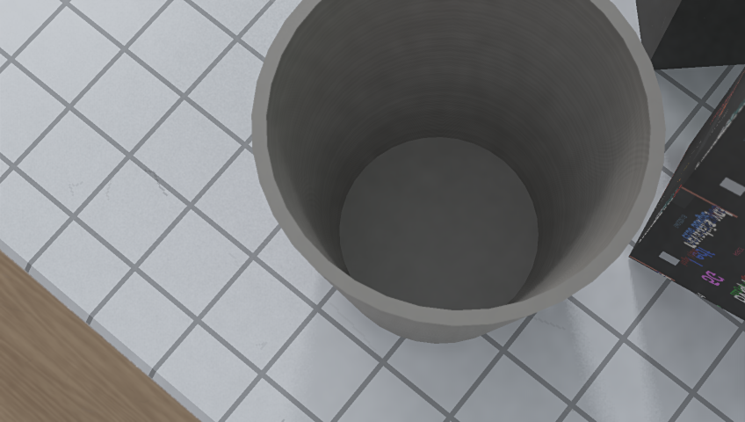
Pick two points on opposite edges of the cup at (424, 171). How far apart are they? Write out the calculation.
Real span ≈ 8.0 cm
Edges: (257, 171), (661, 171)
Span in the image = 661 − 257 = 404 px
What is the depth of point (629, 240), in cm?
25.2
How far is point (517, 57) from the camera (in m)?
0.300
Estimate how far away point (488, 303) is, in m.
0.332
